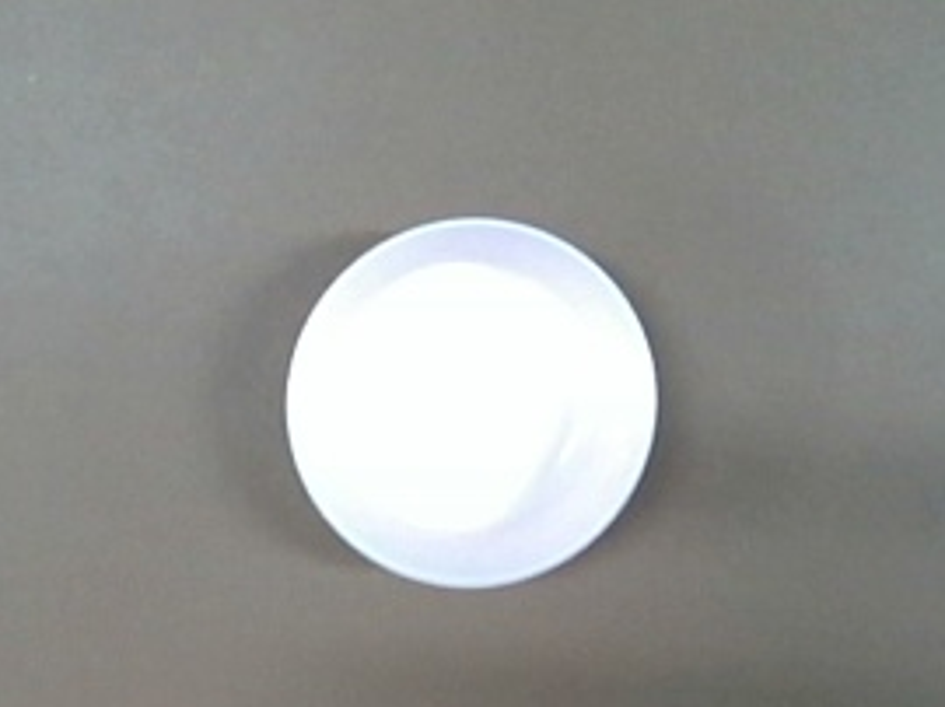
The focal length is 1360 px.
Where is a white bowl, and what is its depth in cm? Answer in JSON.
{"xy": [474, 379], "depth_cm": 48.2}
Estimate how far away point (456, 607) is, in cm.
49.8
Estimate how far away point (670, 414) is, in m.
0.483
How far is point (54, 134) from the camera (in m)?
0.474
